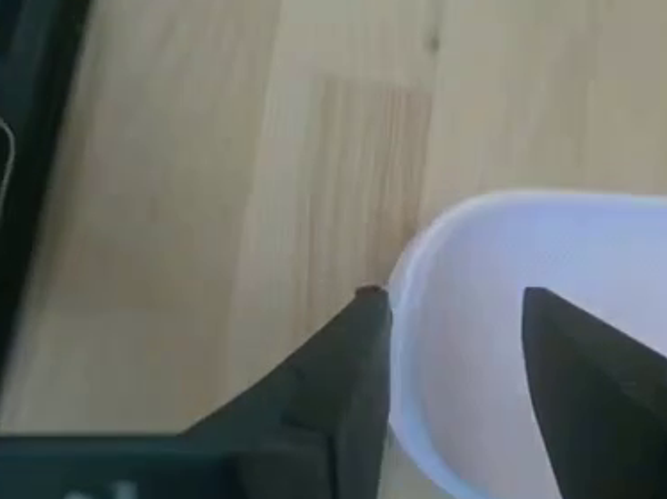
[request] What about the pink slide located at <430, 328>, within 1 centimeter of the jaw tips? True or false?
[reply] False
